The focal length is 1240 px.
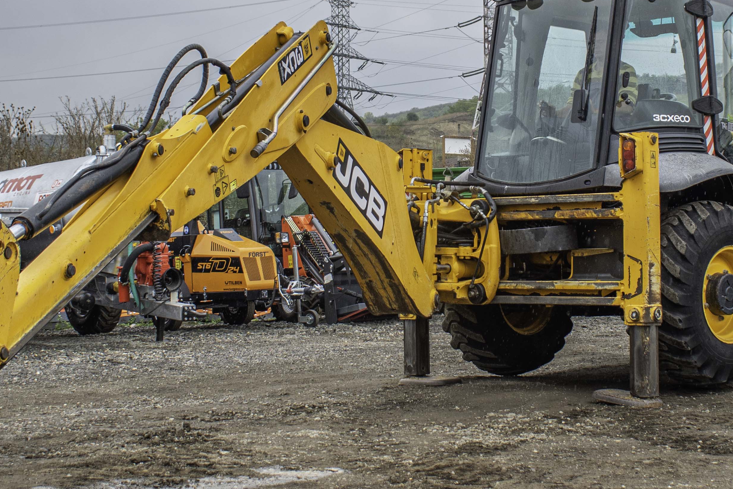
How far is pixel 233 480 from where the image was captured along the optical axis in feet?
18.4

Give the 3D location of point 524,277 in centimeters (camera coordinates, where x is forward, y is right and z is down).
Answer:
(787, 101, 20)

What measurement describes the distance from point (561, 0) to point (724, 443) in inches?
125

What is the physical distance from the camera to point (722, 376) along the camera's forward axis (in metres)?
7.59

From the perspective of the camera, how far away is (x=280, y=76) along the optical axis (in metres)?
6.47

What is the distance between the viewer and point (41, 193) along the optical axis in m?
17.0

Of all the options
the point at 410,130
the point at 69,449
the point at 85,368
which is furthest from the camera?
the point at 410,130

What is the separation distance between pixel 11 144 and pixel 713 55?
2195cm

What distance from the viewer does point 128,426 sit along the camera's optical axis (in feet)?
23.7

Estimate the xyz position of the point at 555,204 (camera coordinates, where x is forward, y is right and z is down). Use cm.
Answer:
(756, 117, -25)

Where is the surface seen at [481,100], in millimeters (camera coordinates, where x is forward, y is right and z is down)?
(8252, 775, -967)

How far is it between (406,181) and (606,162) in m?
1.23

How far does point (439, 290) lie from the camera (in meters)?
7.76

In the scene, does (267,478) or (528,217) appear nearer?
(267,478)

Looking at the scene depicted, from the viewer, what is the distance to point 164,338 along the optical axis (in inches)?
548

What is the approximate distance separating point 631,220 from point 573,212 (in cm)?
44

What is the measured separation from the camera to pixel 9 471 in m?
5.95

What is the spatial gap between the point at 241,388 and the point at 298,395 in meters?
0.76

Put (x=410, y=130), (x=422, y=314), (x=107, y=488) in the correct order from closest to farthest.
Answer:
(x=107, y=488) < (x=422, y=314) < (x=410, y=130)

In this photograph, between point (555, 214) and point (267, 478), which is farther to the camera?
point (555, 214)

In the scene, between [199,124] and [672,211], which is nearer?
[199,124]

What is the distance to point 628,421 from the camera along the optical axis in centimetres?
680

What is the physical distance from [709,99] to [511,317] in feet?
6.65
